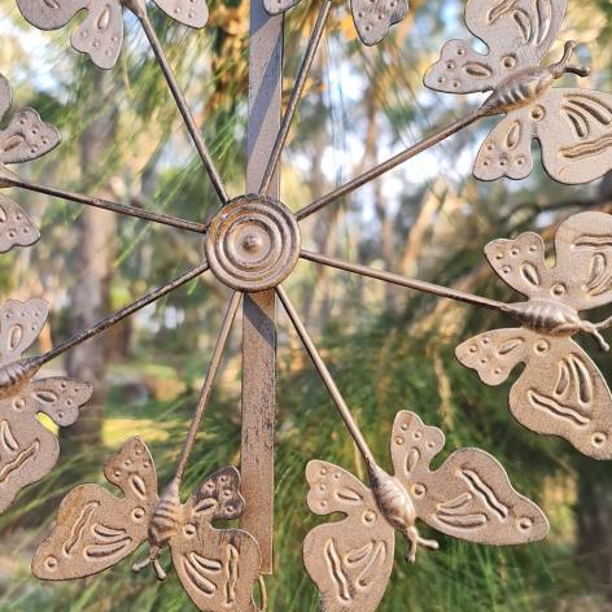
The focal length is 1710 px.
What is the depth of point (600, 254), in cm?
64.0
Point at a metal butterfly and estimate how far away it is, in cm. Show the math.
Pixel: (400, 508)
Opposite edges: (306, 565), (503, 470)
Apparent size = √((503 − 306)² + (565 − 470)²) = 219 px
Real size ≈ 8.3 cm
Depth = focal length × real size / apparent size = 1710 × 8.3 / 219 = 64.8 cm
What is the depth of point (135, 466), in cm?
66.7
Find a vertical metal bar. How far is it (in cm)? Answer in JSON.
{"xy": [262, 305], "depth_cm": 66.1}
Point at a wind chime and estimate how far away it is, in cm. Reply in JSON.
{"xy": [252, 274], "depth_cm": 64.5}
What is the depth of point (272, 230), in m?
0.644
